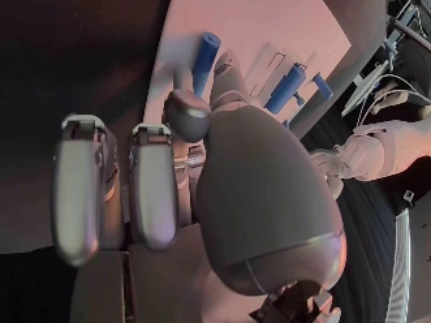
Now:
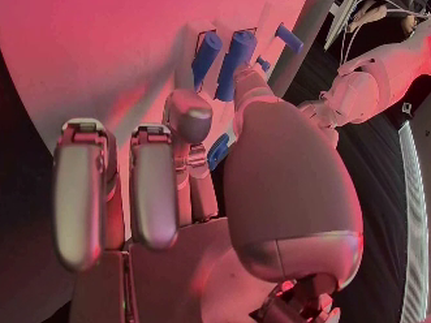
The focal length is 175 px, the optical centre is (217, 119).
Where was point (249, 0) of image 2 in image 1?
[305, 44]
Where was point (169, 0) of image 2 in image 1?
[267, 20]
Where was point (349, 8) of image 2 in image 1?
[372, 83]
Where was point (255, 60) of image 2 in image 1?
[295, 93]
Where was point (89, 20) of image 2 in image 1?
[227, 3]
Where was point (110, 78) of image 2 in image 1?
[216, 50]
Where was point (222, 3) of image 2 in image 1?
[290, 38]
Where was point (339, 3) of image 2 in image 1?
[363, 76]
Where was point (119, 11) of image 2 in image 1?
[243, 9]
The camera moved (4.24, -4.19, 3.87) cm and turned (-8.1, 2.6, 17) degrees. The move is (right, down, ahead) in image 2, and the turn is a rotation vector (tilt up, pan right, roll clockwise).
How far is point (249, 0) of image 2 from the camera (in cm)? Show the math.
Same point in image 1: (305, 44)
Lens distortion: too large to triangulate
Depth by eye ≈ 15.3 cm
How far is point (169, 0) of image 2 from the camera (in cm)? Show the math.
Same point in image 1: (267, 20)
Lens distortion: too large to triangulate
Depth by eye ≈ 9.6 cm
